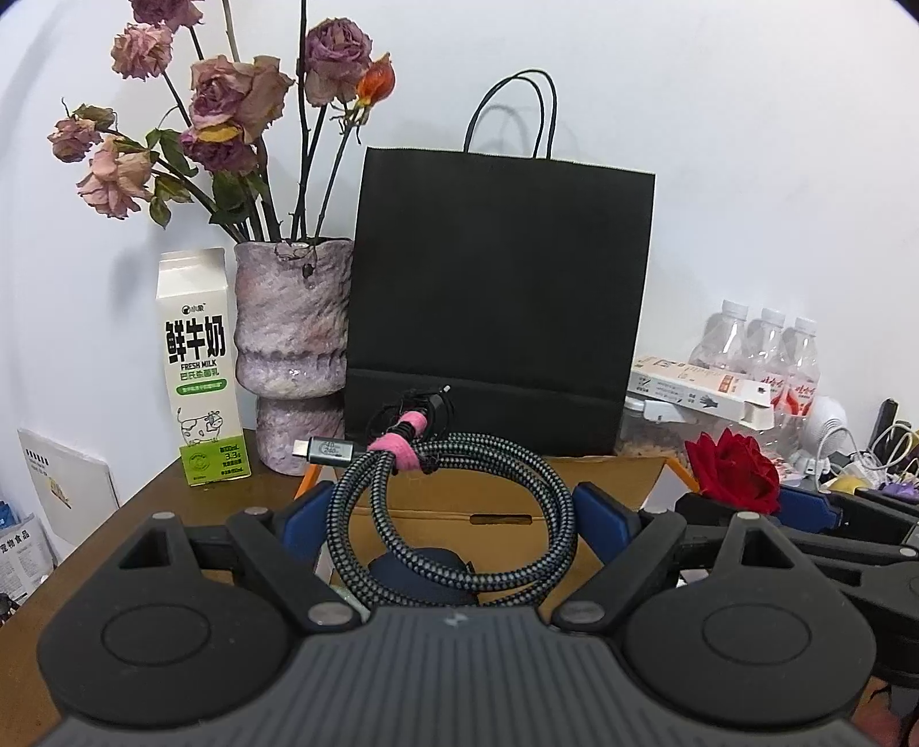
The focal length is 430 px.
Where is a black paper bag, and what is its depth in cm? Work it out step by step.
Location: (499, 298)
Edges: (351, 292), (639, 317)
Size in the image = sqrt((639 - 351)^2 + (317 - 292)^2) = 289 px
True size ≈ 24.9 cm
Depth = focal length * true size / size in the image = 430 * 24.9 / 289 = 37.0 cm
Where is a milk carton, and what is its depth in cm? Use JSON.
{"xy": [198, 369], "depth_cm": 35.0}
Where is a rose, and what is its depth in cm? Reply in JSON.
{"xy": [732, 472], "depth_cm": 15.5}
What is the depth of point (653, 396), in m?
0.37
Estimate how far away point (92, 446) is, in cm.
60.4
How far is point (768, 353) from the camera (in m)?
0.42
